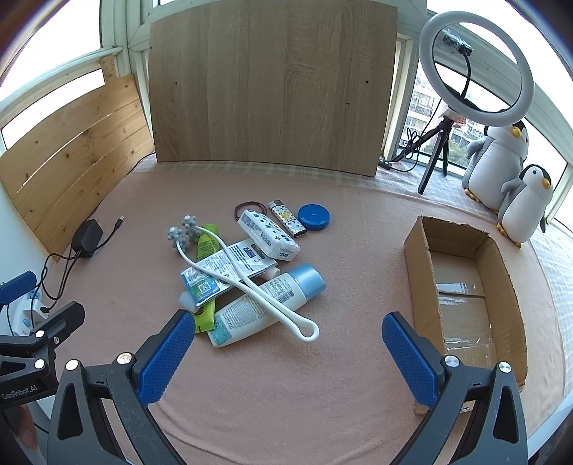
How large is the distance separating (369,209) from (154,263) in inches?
14.23

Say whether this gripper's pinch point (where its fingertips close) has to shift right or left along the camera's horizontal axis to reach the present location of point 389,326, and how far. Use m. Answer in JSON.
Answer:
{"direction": "right", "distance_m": 0.049}

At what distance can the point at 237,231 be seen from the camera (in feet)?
1.063

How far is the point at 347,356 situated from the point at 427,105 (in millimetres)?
580

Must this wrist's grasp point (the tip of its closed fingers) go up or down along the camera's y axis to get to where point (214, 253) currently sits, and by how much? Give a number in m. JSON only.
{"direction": "up", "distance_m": 0.030}

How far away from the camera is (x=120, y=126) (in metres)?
0.381

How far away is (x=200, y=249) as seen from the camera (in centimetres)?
28.0

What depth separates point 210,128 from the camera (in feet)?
1.362

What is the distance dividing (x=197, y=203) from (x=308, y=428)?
0.376 metres

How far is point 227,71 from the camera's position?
0.328 meters

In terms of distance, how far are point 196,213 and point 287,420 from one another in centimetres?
33.2

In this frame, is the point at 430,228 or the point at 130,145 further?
the point at 130,145

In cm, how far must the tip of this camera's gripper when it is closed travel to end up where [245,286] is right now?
10.8

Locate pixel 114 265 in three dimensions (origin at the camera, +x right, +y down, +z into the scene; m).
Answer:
(-0.282, 0.028, 0.277)

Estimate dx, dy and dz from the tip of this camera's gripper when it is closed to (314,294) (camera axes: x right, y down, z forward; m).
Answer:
(0.029, 0.015, 0.112)

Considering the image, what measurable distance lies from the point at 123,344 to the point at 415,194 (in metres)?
0.575

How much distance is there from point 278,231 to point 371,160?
0.284 metres

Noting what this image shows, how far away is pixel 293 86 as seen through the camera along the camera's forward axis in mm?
341

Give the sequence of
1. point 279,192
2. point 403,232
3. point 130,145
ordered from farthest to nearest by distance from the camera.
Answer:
point 130,145
point 279,192
point 403,232

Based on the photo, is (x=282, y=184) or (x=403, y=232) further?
(x=282, y=184)

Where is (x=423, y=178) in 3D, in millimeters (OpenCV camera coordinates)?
(297, -152, 400)

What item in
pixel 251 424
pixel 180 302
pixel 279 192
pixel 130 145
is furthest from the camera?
pixel 130 145

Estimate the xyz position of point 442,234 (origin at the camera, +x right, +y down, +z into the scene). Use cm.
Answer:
(23.3, -2.1, 27.5)

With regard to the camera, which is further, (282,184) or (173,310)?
(282,184)

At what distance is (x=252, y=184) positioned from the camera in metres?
0.403

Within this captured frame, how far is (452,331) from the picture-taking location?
218 mm

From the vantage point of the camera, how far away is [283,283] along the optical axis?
240 mm
